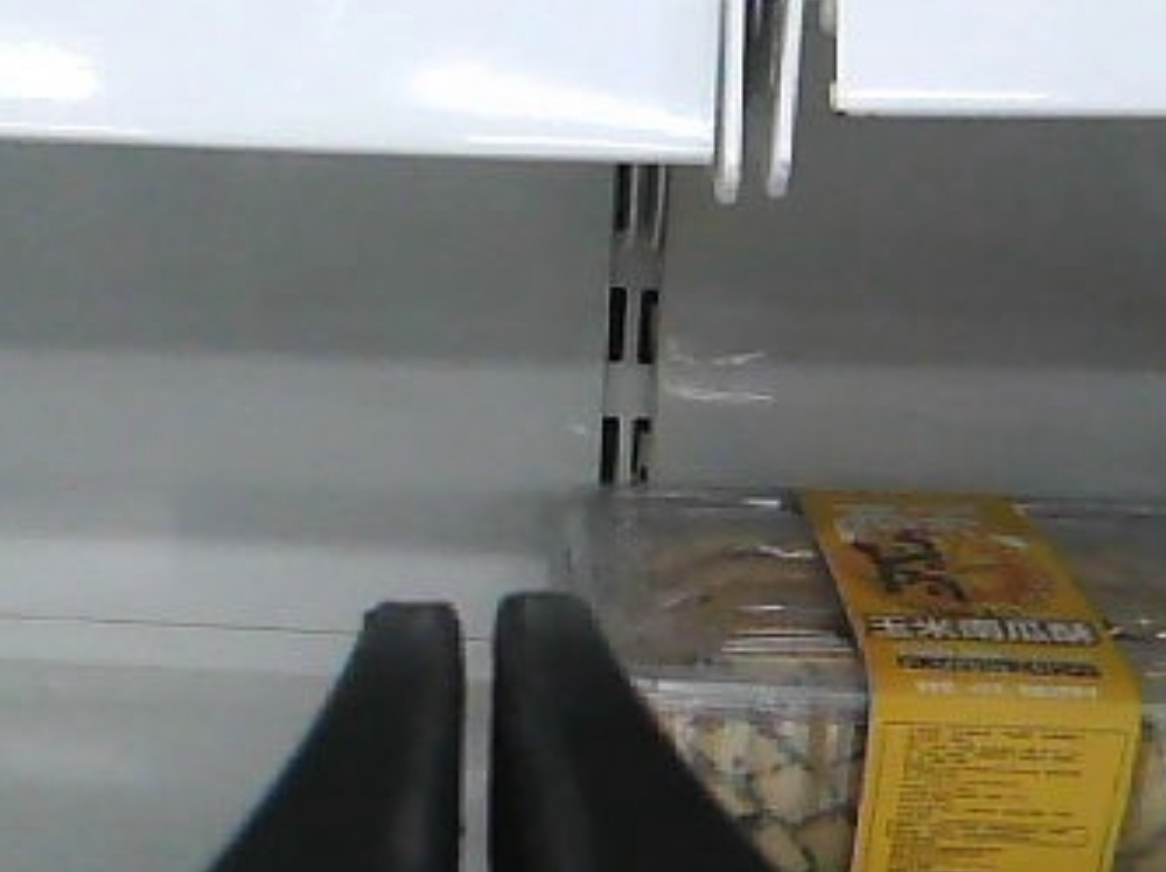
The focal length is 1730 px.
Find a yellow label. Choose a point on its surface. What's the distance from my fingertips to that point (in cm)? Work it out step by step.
Where the fingertips would meet: at (468, 729), depth ~ 12.0 cm
Yellow label: at (1003, 726), depth ~ 47.7 cm
Forward = object depth - fingertip depth = 47.7 - 12.0 = 35.7 cm
Right of the fingertips ~ 14.7 cm
Down from the fingertips ~ 8.8 cm
Distance = sqrt(forward**2 + right**2 + down**2) = sqrt(35.7**2 + 14.7**2 + 8.8**2) = 39.6 cm
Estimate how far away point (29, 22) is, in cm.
25.3
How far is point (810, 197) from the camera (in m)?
0.611
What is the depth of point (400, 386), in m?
0.638
